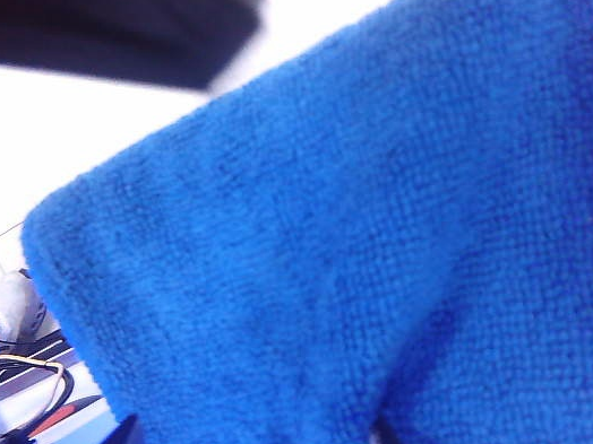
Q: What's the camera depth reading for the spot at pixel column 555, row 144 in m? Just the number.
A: 0.090
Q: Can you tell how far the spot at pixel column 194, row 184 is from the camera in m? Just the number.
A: 0.106
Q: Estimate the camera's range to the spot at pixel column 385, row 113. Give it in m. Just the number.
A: 0.096
